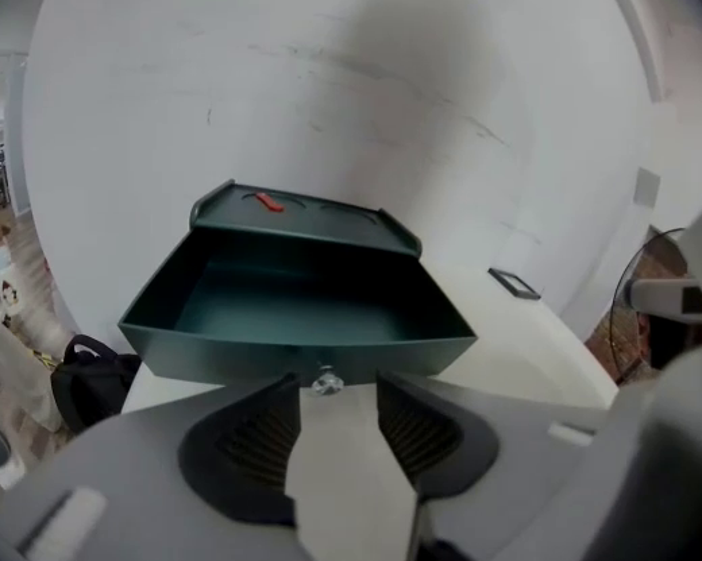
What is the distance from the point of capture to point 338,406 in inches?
4.95

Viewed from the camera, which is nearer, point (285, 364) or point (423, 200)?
point (285, 364)

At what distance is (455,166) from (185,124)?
1.448 feet

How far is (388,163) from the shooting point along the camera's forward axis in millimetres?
298

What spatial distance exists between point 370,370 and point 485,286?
397mm

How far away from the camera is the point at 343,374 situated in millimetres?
130

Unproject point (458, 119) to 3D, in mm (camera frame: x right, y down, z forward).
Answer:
(186, -273, 271)

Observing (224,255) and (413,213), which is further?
(413,213)

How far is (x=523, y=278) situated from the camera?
1.865ft

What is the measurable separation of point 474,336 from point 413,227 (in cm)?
27.2

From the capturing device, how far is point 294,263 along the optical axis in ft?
0.739

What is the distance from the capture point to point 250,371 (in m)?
0.116

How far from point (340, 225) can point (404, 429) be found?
0.204 m

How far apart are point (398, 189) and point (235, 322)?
31.3cm

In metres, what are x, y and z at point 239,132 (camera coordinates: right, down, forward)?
(-0.153, -0.208, 0.223)

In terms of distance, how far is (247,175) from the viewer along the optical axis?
0.853 ft

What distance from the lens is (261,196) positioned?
9.33 inches

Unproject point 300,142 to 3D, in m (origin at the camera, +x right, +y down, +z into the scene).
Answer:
(-0.070, -0.199, 0.252)

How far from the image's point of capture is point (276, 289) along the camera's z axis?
20.8 centimetres

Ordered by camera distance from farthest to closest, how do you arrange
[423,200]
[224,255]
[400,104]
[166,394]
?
[423,200] > [400,104] > [224,255] > [166,394]

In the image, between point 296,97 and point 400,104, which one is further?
point 400,104

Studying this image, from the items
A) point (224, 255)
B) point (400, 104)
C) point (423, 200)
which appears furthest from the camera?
point (423, 200)

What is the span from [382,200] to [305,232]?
19.6 centimetres
